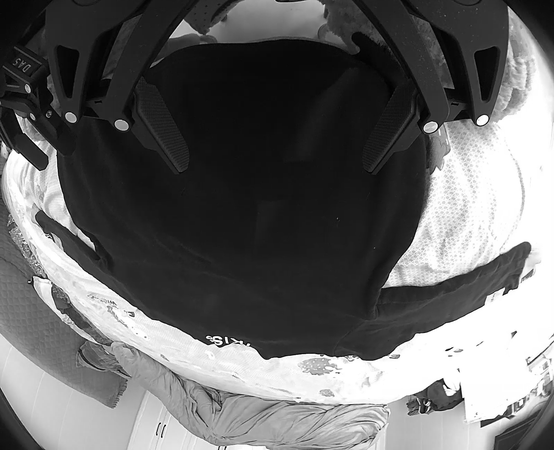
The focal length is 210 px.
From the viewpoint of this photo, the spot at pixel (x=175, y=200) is 16.9 centimeters away.
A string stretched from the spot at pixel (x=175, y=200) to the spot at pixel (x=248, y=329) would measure 21.9 centimeters.
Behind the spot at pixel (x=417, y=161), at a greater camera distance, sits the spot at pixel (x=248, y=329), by 17.7 centimeters.
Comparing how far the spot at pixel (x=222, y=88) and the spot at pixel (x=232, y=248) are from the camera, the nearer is the spot at pixel (x=222, y=88).
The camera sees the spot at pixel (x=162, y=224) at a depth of 18.8 centimeters.
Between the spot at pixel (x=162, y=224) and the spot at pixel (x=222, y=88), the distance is 13.8 centimeters.
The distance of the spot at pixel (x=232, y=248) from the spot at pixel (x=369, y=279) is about 12.6 centimeters.
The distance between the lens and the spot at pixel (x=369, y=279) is 17.5 centimeters.
